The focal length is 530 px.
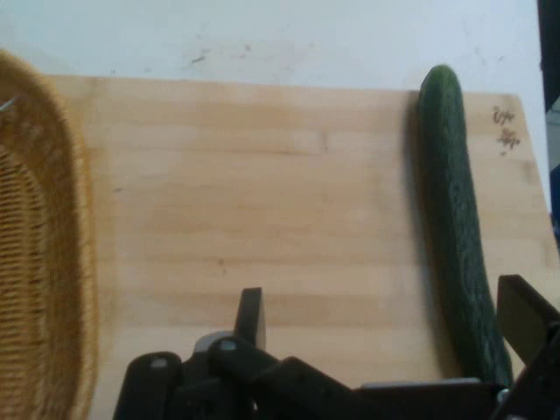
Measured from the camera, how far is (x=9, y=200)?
1.283 feet

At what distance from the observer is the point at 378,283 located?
391 mm

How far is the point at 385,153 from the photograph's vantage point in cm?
43.9

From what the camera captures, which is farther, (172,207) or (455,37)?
(455,37)

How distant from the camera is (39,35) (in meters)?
0.452

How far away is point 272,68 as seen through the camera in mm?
462

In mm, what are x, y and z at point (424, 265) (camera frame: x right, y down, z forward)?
(108, 42, 400)

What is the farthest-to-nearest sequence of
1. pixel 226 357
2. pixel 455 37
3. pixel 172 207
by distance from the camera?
1. pixel 455 37
2. pixel 172 207
3. pixel 226 357

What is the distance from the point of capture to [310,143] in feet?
1.428

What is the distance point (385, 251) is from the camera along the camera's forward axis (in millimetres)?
402

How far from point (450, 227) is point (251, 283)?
149mm

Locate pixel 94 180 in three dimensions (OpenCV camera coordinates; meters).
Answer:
(-0.141, -0.022, 0.404)

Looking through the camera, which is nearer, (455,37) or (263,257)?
(263,257)

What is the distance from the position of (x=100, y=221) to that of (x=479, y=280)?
0.903 feet

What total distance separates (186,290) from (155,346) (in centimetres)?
4.2

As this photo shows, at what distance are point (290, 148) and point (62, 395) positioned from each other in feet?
0.789

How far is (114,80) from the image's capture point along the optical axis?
440 mm
